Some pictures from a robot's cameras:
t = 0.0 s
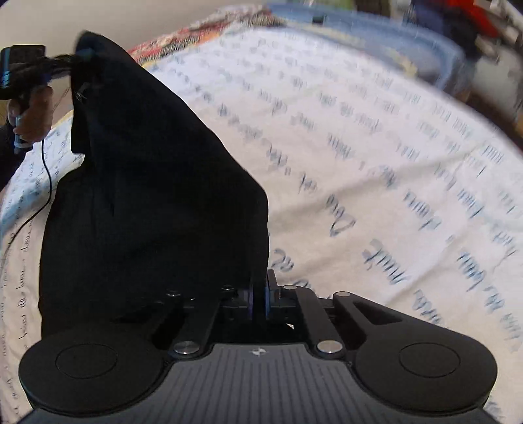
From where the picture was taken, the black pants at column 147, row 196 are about 219 millimetres away.
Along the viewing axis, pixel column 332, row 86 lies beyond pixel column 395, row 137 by 88 millimetres.
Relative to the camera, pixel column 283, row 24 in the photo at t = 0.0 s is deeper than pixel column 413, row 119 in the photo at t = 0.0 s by 531 millimetres.
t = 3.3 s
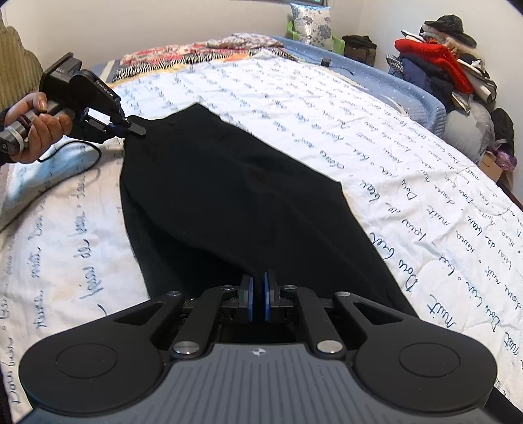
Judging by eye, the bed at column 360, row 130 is 429 millimetres from the camera.
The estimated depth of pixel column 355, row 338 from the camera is 64 millimetres.
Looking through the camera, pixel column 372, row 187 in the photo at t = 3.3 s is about 304 millimetres away.
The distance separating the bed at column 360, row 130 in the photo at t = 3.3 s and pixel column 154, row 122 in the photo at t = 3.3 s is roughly 378 millimetres.
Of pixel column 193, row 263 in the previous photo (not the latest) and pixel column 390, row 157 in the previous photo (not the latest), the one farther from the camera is pixel column 390, row 157 in the previous photo (not the latest).
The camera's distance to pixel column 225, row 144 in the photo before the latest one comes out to 295 millimetres.
